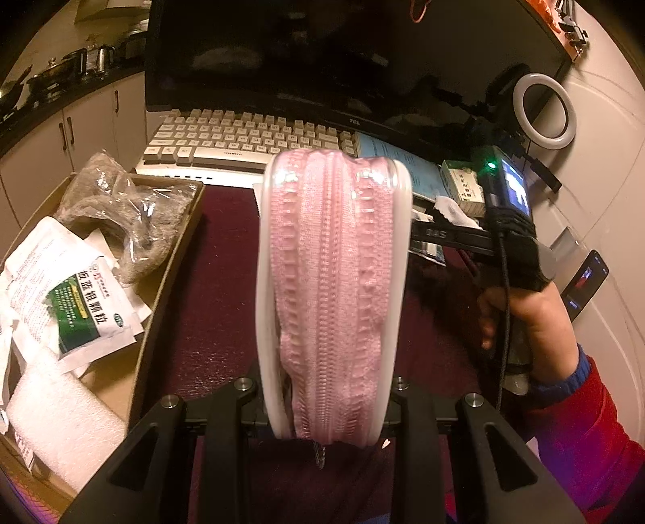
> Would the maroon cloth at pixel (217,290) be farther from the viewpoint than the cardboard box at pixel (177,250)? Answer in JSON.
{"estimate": true}
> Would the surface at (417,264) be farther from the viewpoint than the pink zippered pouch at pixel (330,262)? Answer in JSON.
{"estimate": true}
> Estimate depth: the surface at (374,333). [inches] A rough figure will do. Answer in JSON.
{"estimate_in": 2}
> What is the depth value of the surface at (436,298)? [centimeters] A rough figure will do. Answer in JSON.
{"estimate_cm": 26}
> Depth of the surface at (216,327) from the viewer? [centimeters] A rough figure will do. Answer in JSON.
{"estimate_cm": 17}
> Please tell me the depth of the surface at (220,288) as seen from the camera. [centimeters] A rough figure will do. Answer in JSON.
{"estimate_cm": 19}
